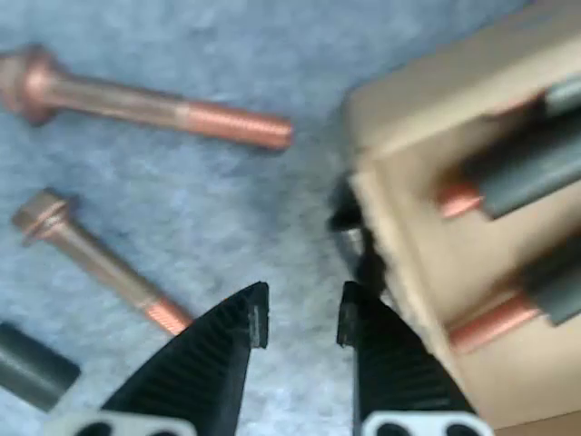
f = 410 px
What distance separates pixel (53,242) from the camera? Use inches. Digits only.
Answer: 4.8
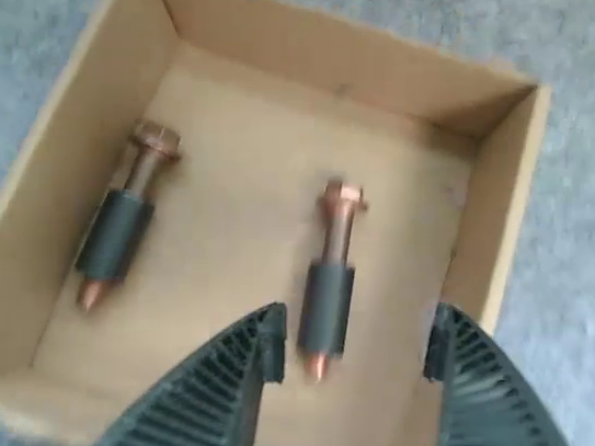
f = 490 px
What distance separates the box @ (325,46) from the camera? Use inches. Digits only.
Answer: 7.6
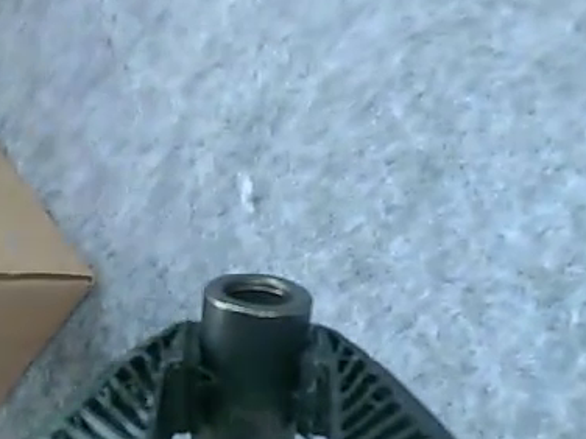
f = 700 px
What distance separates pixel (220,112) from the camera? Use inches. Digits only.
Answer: 7.7
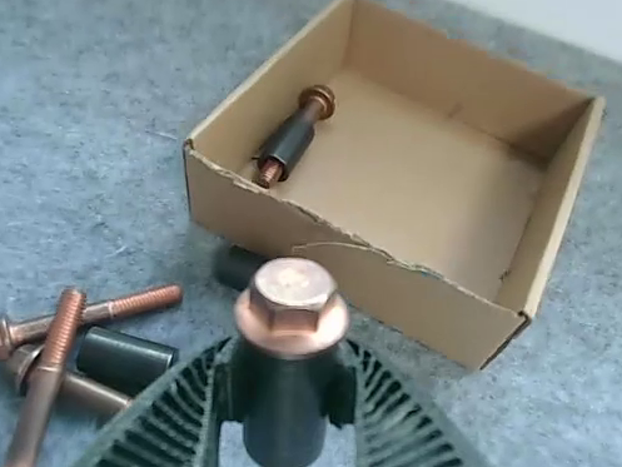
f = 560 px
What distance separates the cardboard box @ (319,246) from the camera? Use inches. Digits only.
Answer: 9.3
